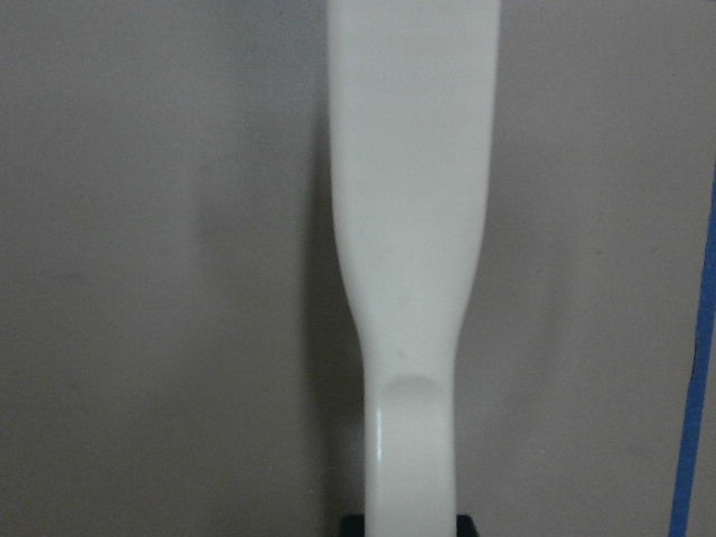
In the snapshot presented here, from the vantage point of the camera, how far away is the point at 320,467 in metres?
0.278

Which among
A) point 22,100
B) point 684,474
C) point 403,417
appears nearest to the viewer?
point 403,417

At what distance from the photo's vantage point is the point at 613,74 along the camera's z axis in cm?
26.8

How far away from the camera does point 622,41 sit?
267 mm

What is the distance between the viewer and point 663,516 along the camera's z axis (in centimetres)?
28.8

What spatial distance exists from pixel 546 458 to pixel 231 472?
6.75 inches

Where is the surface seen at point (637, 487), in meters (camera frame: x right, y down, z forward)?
(0.154, 0.122, 0.286)

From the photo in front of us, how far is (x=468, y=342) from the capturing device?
27.7 centimetres

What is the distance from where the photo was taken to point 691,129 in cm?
27.2

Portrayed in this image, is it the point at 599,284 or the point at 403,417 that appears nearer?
the point at 403,417

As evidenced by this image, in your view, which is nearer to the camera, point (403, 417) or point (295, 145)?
point (403, 417)

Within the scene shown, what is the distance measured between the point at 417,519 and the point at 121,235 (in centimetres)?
20.4

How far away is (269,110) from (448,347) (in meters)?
0.169

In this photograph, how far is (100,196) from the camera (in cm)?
26.4

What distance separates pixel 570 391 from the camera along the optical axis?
0.281 metres

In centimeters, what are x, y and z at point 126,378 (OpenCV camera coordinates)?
(-12.2, 5.9, 27.2)

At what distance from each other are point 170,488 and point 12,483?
83 millimetres

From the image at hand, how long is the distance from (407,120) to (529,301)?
164 millimetres

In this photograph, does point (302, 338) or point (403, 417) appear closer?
point (403, 417)

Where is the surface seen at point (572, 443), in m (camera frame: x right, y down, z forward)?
(0.117, 0.097, 0.283)

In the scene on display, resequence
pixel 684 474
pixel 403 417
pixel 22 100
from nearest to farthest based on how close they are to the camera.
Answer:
pixel 403 417
pixel 22 100
pixel 684 474

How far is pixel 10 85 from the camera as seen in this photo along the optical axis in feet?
0.847

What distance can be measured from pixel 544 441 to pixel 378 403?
17.4 centimetres
